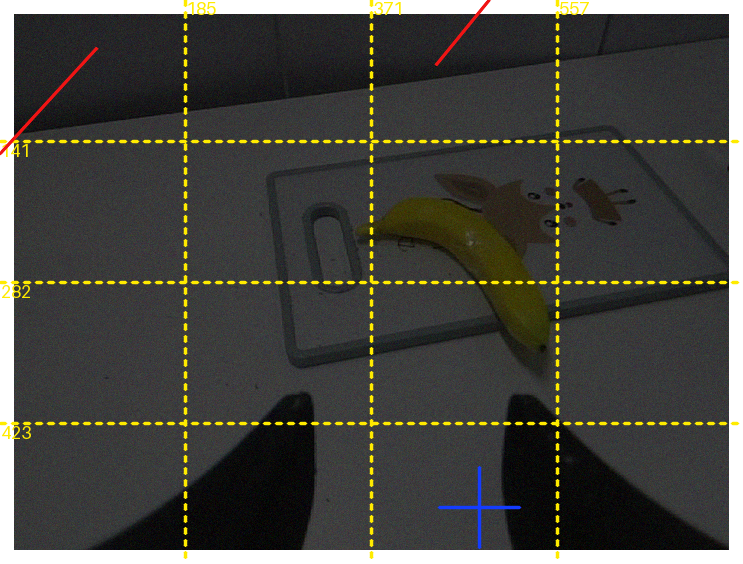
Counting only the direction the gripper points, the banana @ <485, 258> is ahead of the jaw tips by 32.7cm.
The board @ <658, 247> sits 44.9cm from the gripper's fingertips.
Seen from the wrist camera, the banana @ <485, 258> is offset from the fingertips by 6.4cm right.
